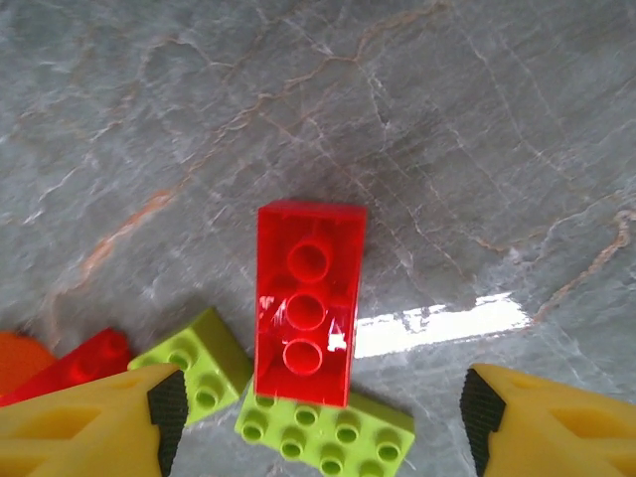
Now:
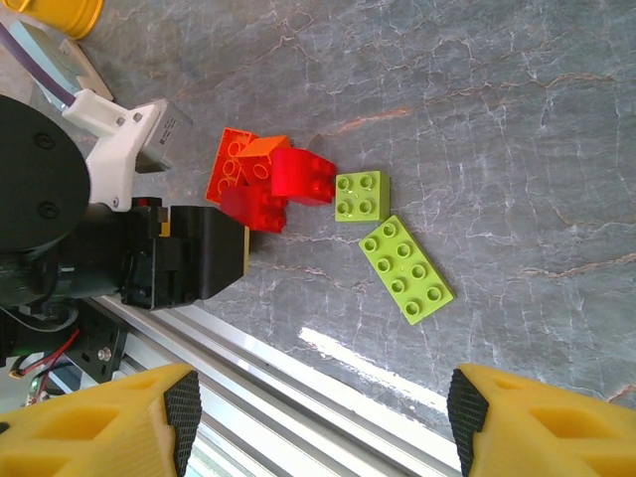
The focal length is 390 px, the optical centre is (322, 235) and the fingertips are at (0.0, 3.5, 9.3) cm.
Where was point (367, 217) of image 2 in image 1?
[218, 407]
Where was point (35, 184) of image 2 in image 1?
out of view
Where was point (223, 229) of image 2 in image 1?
out of view
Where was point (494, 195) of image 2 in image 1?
[379, 260]
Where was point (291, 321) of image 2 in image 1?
out of view
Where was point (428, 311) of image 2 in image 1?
[394, 469]
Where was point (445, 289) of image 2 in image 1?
[397, 431]
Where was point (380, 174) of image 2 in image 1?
[194, 331]
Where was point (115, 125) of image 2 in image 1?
out of view
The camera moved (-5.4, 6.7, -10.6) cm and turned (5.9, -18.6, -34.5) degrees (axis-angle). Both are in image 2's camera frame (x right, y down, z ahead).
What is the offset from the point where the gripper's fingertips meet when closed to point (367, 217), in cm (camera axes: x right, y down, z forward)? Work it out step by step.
Same point in image 1: (218, 407)
Lens distortion: small
With the camera's turn undone = (218, 407) rotated by (-5.9, 18.6, 34.5) degrees = (251, 389)
Disparity in y = 389 − 217 = 172 px
Pixels from centre = 389 − 235 = 154 px
Depth = (focal length × move down − pixels from centre × move ahead) / disparity = (390 × 6.7 − 154 × (-10.6)) / 172 = (2613 − (-1632.4)) / 172 = 4245.4 / 172 = 24.7 cm
Right of the camera = (x − centre x) × depth / focal length = (367 − 322) × 24.7 / 390 = 2.9 cm
Down from the camera = (y − centre y) × depth / focal length = (217 − 235) × 24.7 / 390 = -1.1 cm
Offset = (right, down, depth) − fingertips = (2.9, -1.1, 24.7) − (0.0, 3.5, 9.3) = (2.9, -4.6, 15.4) cm
Would the fingertips close on that exact spot? no
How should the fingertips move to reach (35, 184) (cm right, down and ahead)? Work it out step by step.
Same point in image 1: out of view, so can't triangulate
Depth by eye ≈ 13.1 cm
Right of the camera ≈ -9.8 cm
Down from the camera ≈ -1.7 cm
Offset = (right, down, depth) − fingertips = (-9.8, -1.7, 13.1) − (0.0, 3.5, 9.3) = (-9.8, -5.2, 3.8) cm
Would the fingertips close on that exact spot? no
